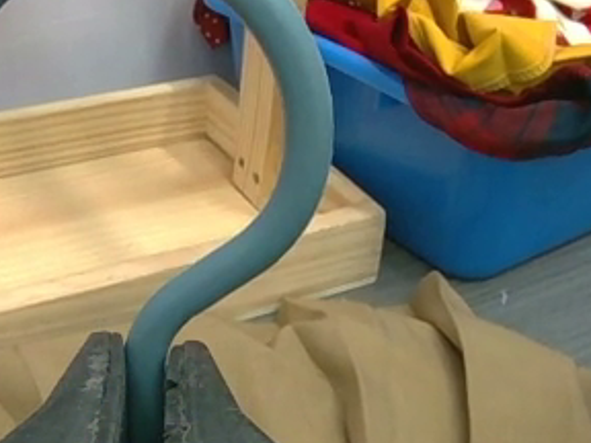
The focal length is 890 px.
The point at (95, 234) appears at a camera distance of 587 mm.
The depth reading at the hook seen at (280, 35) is 113 mm.
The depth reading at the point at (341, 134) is 604 mm.
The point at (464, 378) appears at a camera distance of 461 mm.
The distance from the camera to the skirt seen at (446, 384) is 453 mm.
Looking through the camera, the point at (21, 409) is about 405 mm away.
